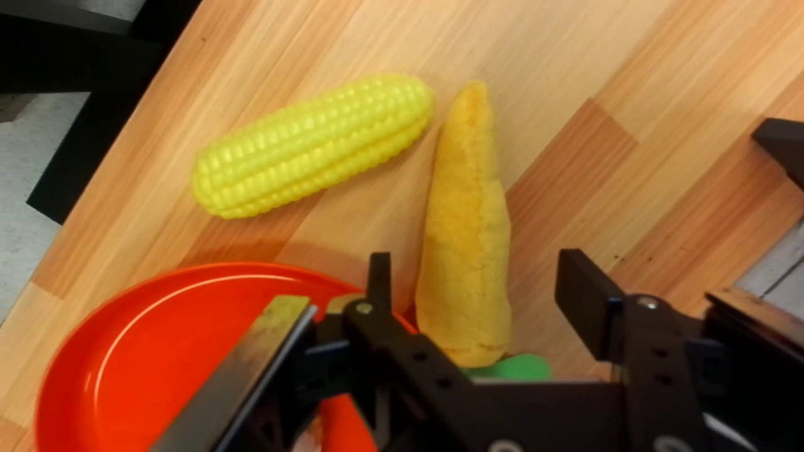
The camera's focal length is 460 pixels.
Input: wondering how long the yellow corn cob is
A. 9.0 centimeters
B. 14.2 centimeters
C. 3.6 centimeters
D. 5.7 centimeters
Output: A. 9.0 centimeters
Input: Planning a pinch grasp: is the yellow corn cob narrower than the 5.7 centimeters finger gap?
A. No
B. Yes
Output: B. Yes
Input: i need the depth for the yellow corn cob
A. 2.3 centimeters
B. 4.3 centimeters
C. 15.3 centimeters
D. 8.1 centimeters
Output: C. 15.3 centimeters
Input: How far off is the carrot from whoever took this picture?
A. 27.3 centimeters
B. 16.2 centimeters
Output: B. 16.2 centimeters
